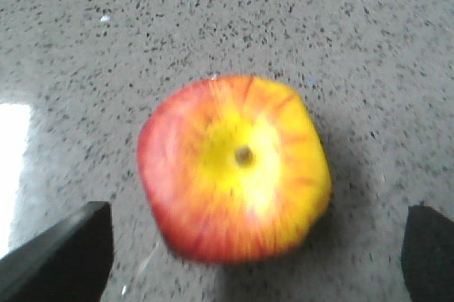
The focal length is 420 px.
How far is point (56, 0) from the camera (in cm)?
21.8
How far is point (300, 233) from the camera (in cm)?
14.0
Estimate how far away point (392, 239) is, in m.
0.199
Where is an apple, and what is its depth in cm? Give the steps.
Location: (235, 177)
Endpoints: (205, 79), (262, 258)
Size in the image = √((262 - 205)² + (258 - 79)²) = 188 px
Actual size ≈ 6.4 cm
Depth = focal length · actual size / size in the image = 420 · 6.4 / 188 = 14.3 cm
